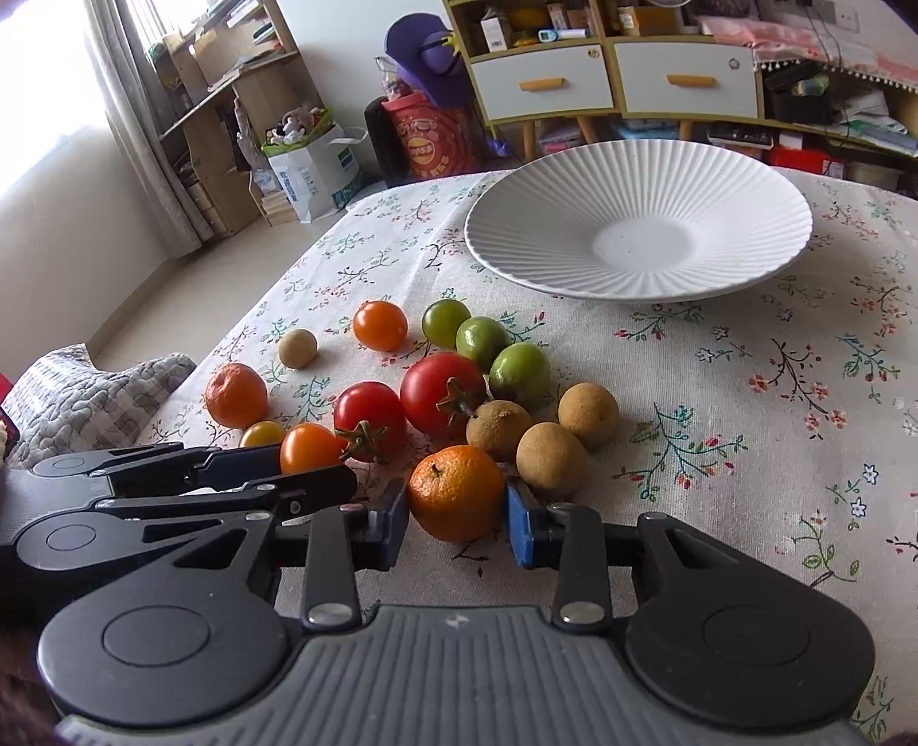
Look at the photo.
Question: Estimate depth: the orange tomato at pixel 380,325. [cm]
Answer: around 24.3 centimetres

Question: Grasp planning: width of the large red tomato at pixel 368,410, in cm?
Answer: around 3.1 centimetres

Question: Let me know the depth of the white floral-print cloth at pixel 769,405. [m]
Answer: around 0.149 metres

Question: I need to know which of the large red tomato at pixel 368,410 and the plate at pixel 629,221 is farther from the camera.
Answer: the plate

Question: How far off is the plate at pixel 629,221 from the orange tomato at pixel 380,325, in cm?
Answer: around 18.0 centimetres

